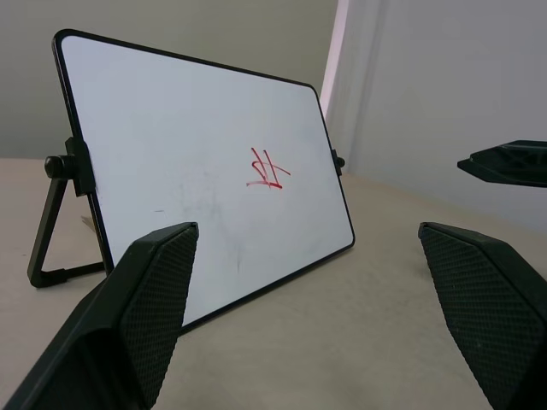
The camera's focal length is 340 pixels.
1. Estimate the camera's range to the spot at pixel (x=375, y=340). Answer in mm. Tell me briefly.
Looks like 241 mm.
2. What's the straight distance from the spot at pixel (x=12, y=330) over to the spot at pixel (x=194, y=316)? Answer in mm. Tell me briefly.
I'd say 108 mm.
3. The spot at pixel (x=314, y=338) vs the spot at pixel (x=332, y=262), which is nearer the lens? Tell me briefly.
Pretty sure it's the spot at pixel (x=314, y=338).
4. Estimate depth: the spot at pixel (x=461, y=231). Answer in mm. Tell me briefly.
It's roughly 88 mm from the lens.
5. Which is at less depth: the spot at pixel (x=448, y=319) or the spot at pixel (x=12, y=330)? Tell me briefly.
It looks like the spot at pixel (x=448, y=319) is nearer.
6. So how far is the spot at pixel (x=314, y=338) from the spot at pixel (x=448, y=319)? Answer in mm. Tell me briefly.
Best guess: 159 mm.
7. What's the distance from my viewpoint to the spot at pixel (x=194, y=316)? Answer in mm. Tell me briefly.
Maybe 218 mm.
